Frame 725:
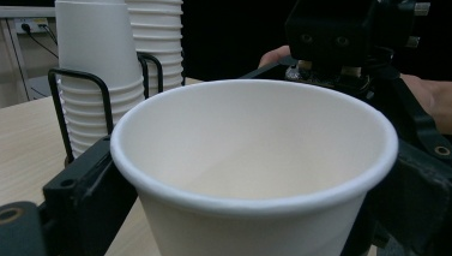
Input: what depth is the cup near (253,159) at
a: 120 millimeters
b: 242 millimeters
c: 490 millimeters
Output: a
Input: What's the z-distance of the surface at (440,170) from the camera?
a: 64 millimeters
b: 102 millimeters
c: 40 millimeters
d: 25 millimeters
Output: a
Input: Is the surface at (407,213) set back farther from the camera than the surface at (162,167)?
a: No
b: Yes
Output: a
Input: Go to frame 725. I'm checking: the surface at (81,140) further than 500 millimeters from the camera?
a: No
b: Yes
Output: a
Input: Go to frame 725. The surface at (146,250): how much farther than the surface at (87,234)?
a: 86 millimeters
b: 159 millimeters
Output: b
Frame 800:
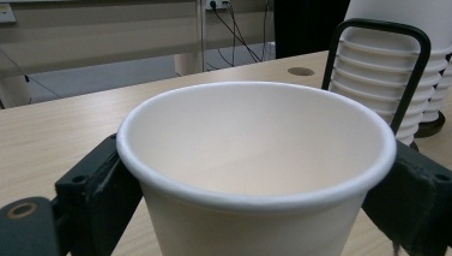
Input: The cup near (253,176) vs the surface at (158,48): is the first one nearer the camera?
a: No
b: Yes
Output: b
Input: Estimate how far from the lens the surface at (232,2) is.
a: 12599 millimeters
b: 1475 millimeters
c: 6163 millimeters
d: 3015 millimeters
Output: b
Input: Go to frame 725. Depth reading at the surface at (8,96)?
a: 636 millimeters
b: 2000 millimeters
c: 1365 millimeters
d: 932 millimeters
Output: c
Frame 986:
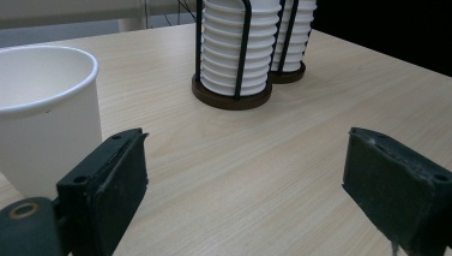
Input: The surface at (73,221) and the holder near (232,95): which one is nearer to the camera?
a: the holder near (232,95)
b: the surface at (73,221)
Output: b
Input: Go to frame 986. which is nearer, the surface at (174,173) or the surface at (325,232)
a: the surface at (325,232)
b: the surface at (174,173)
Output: a
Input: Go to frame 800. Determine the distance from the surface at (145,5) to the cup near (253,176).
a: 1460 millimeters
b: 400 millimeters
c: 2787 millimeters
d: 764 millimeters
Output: a
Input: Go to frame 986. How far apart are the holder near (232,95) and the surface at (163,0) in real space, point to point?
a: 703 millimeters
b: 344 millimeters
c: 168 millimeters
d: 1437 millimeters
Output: d
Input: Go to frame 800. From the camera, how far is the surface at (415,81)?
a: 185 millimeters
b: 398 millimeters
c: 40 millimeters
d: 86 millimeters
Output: a
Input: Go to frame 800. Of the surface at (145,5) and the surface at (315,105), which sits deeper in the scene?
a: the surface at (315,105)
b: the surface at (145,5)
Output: b
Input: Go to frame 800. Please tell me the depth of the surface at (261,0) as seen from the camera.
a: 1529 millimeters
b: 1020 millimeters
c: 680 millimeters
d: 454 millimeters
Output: a
